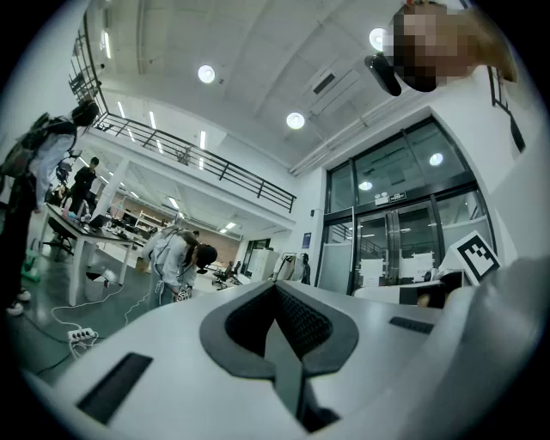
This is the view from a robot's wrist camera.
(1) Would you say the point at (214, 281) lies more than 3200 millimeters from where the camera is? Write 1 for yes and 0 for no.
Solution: 1
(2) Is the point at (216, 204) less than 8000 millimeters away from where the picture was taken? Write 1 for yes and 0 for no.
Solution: 1
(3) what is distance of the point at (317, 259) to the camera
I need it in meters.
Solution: around 3.230 meters
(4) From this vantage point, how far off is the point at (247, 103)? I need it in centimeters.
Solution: around 365.8 centimeters
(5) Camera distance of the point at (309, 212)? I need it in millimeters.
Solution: around 3898 millimeters
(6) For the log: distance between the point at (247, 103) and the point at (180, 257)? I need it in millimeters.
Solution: around 5091 millimeters
